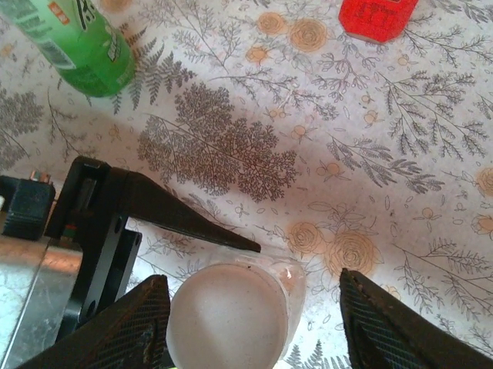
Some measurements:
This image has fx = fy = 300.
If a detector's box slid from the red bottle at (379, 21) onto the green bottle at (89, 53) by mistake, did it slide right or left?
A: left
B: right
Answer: A
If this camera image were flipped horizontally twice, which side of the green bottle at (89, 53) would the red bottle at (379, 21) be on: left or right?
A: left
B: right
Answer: B
